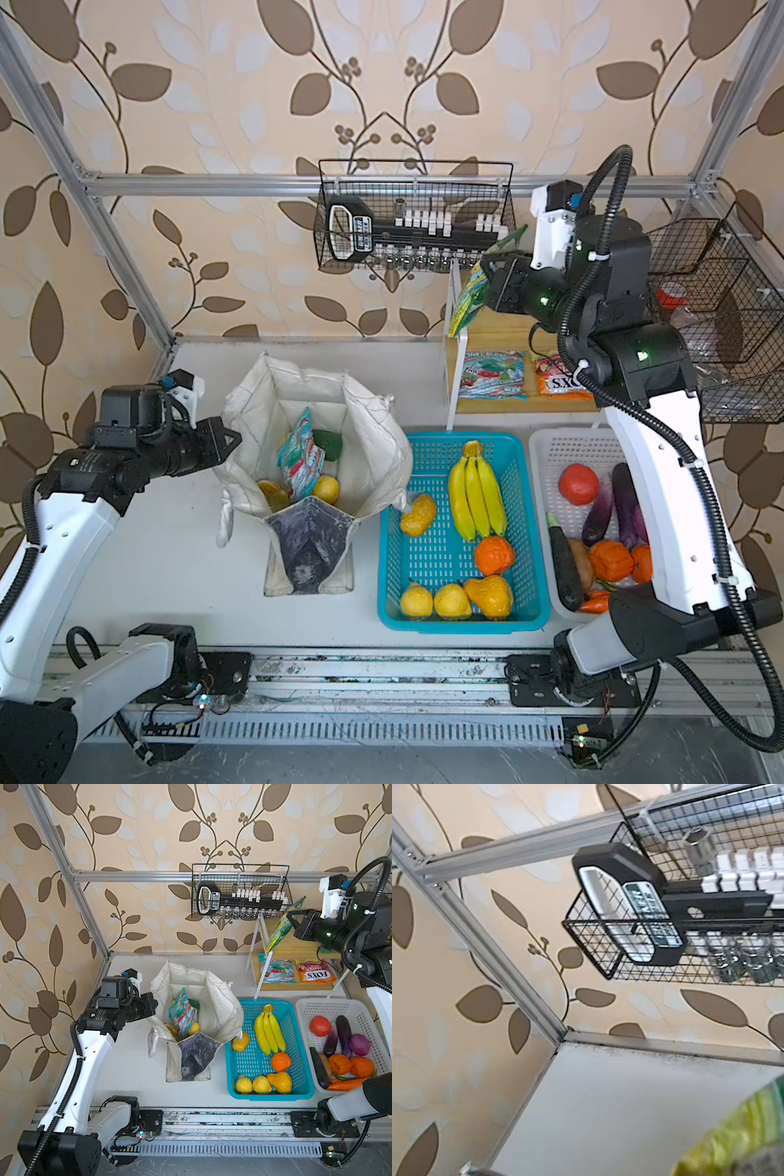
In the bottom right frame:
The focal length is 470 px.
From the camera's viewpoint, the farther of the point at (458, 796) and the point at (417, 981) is the point at (417, 981).
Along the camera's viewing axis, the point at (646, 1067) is 84.7 cm out.
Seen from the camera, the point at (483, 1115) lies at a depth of 97.5 cm.
